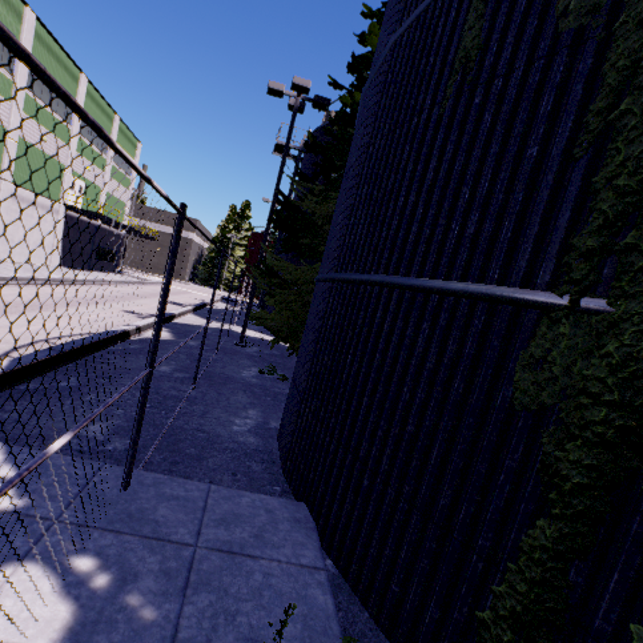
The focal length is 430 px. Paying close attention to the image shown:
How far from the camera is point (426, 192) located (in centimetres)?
426

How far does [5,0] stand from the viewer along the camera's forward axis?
77.4 ft

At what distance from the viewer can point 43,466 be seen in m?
4.24

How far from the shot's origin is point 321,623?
317cm

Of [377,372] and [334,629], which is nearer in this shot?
[334,629]

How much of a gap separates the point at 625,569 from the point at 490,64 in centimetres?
382

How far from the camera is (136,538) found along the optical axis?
353 cm

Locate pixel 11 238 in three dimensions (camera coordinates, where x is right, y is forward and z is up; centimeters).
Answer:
(-2118, 2792, 556)

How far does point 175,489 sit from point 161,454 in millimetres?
1219

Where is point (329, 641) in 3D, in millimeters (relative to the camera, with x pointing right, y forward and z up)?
(57, 3023, -2403)

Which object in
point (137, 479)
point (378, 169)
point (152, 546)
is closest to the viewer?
point (152, 546)

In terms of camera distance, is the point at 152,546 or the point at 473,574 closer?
the point at 473,574

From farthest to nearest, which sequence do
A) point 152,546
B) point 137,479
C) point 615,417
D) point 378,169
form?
point 378,169 > point 137,479 > point 152,546 > point 615,417

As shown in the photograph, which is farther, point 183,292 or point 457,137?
point 183,292

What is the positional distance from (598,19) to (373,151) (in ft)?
9.30

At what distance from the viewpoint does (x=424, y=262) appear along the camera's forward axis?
13.3ft

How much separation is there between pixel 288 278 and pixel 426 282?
12.3 metres

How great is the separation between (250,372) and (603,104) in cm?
1094

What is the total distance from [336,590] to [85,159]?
42.3 metres

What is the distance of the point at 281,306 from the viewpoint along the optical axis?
1544cm

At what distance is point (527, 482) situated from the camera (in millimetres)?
2839

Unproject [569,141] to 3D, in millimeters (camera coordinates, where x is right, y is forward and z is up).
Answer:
(1641, 3113, 1184)

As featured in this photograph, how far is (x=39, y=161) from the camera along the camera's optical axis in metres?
29.6
